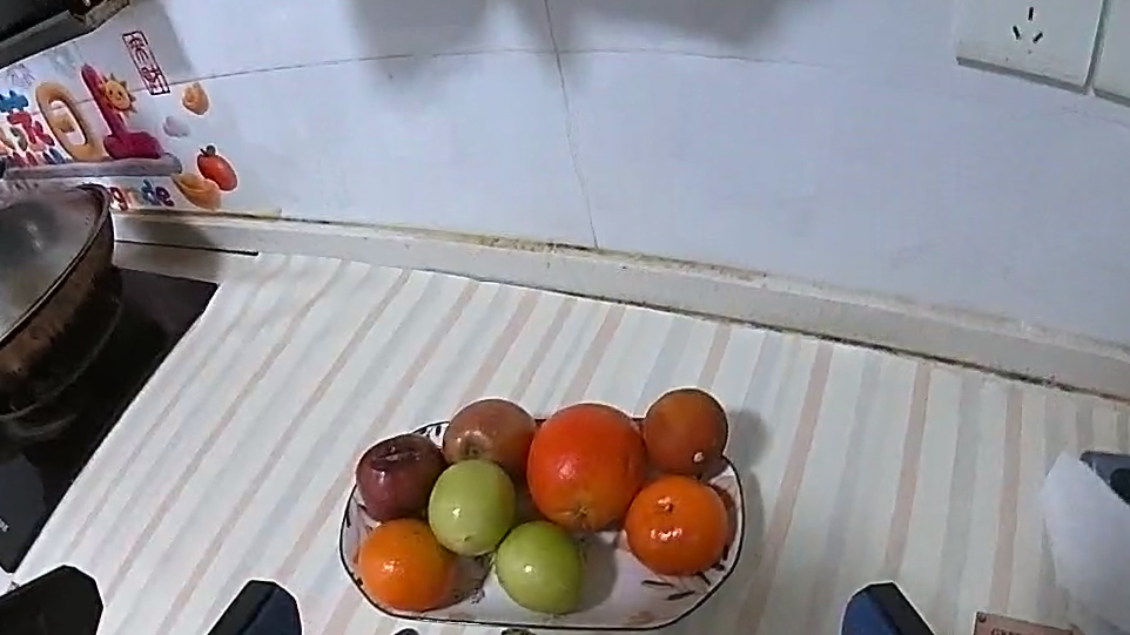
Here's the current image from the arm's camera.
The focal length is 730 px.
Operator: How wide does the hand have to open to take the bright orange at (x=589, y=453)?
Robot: Roughly 0.072 metres.
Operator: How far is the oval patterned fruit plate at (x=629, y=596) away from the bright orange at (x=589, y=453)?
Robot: Roughly 0.095 metres.
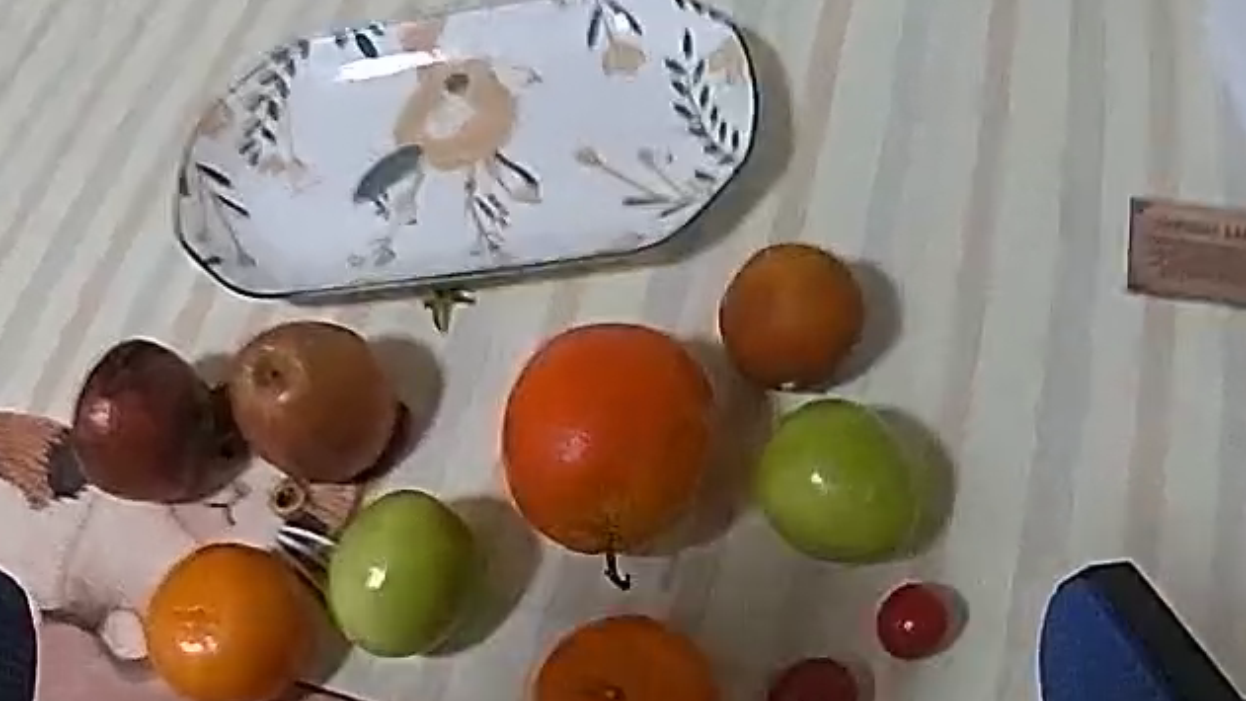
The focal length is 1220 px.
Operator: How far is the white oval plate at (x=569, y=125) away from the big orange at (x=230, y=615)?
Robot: Roughly 0.265 metres.
